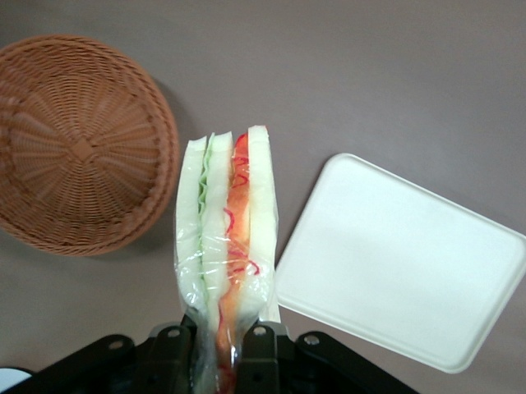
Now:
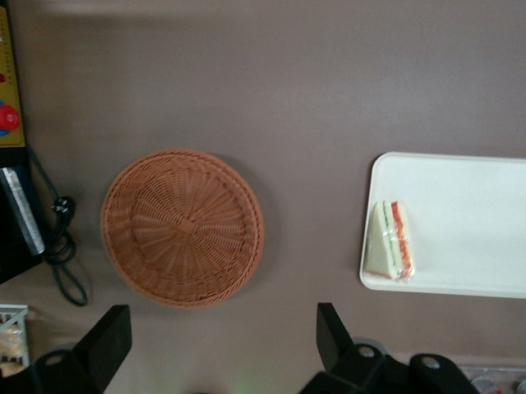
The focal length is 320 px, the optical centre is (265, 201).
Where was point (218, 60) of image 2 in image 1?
out of view
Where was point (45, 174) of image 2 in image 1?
out of view
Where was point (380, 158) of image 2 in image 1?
[338, 157]
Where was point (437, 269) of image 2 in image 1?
[356, 306]
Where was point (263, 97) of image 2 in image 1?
[234, 34]
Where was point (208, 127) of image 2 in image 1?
[156, 42]
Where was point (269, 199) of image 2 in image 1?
hidden
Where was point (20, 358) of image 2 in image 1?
out of view
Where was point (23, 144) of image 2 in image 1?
out of view
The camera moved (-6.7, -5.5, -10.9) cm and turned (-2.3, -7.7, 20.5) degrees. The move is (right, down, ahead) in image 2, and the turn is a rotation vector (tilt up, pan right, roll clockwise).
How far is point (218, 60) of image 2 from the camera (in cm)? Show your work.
Same point in image 1: out of view, so can't triangulate
Depth: about 55.7 cm
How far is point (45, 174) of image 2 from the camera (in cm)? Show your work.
Same point in image 1: out of view, so can't triangulate
Depth: about 60.6 cm
